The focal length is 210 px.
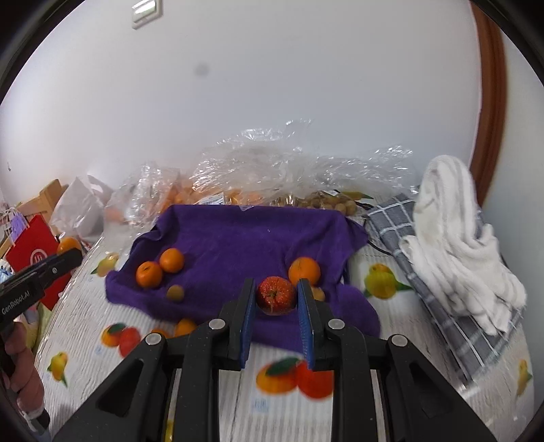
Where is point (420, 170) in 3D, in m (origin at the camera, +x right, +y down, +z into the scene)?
(0.337, -0.141, 0.390)

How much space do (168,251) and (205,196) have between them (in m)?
0.15

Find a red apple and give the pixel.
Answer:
(275, 295)

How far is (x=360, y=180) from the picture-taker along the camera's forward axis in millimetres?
313

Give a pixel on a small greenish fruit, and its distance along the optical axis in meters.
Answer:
(175, 292), 0.246 meters

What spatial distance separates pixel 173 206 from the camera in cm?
38.2

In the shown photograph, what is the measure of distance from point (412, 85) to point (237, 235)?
0.47 m

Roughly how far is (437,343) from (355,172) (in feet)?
0.92

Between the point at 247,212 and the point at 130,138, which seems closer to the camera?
the point at 247,212

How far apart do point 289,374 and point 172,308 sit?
152 mm

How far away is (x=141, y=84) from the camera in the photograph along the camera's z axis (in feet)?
1.07

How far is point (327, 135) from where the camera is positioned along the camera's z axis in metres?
0.38

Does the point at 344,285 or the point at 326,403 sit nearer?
the point at 326,403

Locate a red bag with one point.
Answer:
[34,255]

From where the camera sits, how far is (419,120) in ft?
1.06

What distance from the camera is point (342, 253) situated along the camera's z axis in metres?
0.27

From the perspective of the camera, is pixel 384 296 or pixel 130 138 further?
pixel 130 138

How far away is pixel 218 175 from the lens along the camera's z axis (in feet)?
1.29

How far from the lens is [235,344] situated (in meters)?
0.07

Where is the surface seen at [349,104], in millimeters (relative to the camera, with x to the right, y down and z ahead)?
(144, -249, 337)

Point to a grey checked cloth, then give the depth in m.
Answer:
(428, 301), 0.203 m

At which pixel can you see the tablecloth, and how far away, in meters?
(391, 323), 0.214 meters
